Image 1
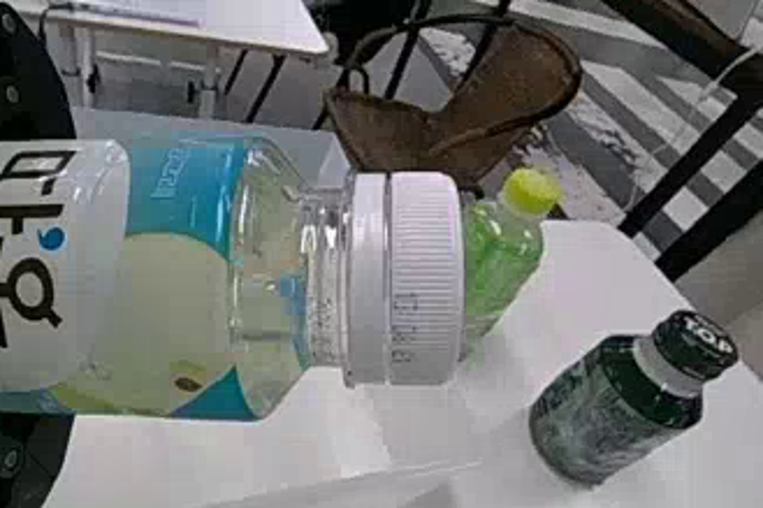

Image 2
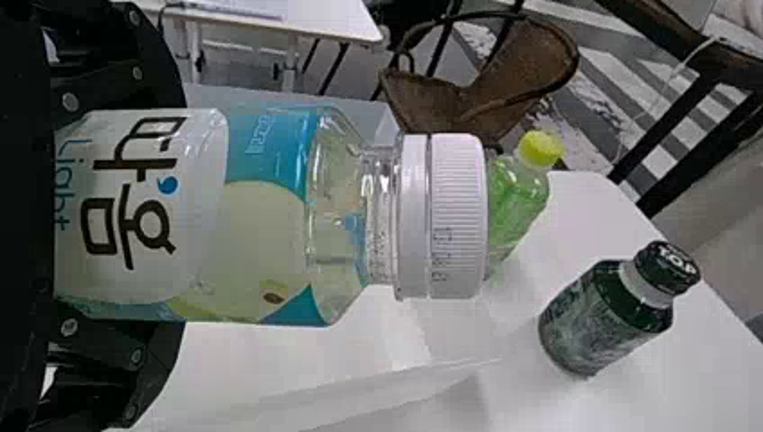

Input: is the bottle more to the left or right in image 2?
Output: Right
